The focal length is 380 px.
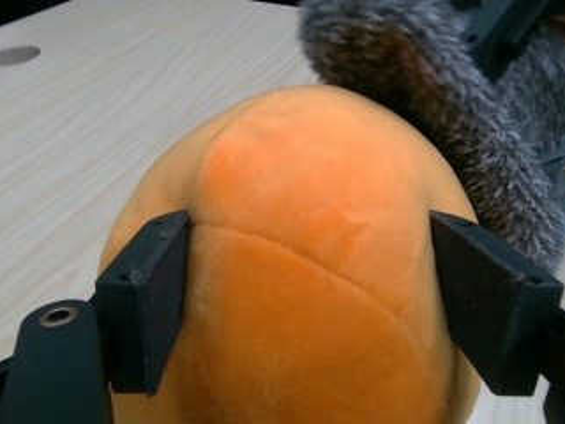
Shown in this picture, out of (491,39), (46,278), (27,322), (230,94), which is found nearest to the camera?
(27,322)

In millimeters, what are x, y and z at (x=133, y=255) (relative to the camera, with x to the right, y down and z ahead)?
(-28, 8, 71)

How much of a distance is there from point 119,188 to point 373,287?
0.656 feet

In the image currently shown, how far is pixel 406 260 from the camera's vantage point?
82mm

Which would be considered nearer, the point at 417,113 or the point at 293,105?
the point at 293,105

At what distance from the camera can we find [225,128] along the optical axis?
93 mm

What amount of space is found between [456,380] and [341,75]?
9.7cm

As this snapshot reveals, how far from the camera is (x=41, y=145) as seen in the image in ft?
0.87

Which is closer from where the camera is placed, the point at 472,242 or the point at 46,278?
the point at 472,242

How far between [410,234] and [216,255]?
42 mm

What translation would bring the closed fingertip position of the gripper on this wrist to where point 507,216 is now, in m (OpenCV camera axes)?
(0.065, -0.006, 0.011)

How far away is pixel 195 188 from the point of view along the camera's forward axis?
0.293ft

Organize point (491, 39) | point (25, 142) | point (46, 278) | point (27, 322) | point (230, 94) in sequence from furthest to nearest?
point (230, 94) → point (25, 142) → point (46, 278) → point (491, 39) → point (27, 322)

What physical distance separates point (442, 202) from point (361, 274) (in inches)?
1.24

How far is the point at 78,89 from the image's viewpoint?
1.068 feet

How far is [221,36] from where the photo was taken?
409 millimetres

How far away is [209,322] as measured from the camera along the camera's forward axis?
0.08 m

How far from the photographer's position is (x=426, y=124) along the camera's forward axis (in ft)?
0.41

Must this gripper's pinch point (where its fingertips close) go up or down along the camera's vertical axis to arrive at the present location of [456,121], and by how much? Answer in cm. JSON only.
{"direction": "up", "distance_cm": 3.6}

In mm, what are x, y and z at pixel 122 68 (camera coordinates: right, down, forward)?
(-149, -135, 353)

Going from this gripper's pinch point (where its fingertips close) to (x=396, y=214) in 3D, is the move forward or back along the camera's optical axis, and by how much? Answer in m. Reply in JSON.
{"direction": "back", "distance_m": 0.030}

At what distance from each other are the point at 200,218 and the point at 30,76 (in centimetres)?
35.3

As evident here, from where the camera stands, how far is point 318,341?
77 millimetres

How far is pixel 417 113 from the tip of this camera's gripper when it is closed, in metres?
0.06

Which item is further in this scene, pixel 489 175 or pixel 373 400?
pixel 489 175

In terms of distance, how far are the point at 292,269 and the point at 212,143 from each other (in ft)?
0.12

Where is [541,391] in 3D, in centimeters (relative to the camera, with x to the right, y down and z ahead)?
(9.9, 6.9, 14.8)
